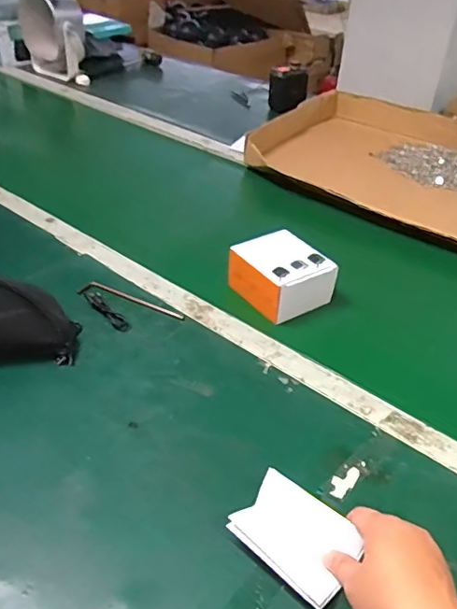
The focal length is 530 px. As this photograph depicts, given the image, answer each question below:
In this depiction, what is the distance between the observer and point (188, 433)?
0.56m

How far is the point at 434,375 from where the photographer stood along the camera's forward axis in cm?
98.4

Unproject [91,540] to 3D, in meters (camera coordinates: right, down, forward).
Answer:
(-0.124, 0.213, 0.458)

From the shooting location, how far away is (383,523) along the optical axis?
388mm

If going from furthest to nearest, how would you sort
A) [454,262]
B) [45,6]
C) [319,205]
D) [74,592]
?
[45,6] → [319,205] → [454,262] → [74,592]

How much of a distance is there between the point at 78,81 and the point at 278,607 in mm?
1406

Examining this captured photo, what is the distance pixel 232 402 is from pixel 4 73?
1.36 meters

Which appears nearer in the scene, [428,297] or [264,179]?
[428,297]

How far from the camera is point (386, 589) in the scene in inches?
13.63

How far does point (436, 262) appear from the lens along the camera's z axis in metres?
0.92

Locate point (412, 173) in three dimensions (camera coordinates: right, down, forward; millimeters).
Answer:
(358, -251, 1059)

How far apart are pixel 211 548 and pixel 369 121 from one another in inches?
41.64

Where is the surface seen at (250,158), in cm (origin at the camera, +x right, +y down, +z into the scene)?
(4.3, -27.3, 104.3)

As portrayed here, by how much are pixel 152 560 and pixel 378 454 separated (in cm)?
24.7

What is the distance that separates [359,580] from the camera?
0.37m

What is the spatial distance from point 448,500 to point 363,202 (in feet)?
1.93

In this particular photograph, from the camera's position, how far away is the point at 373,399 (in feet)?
1.96

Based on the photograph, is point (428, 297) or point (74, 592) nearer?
point (74, 592)

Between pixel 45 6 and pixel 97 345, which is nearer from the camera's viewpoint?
pixel 97 345

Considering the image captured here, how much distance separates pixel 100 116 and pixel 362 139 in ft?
2.35

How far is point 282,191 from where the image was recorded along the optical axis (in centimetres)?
102.8

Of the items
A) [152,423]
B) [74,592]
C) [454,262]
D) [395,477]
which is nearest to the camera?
[74,592]

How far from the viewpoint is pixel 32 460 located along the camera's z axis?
521 mm
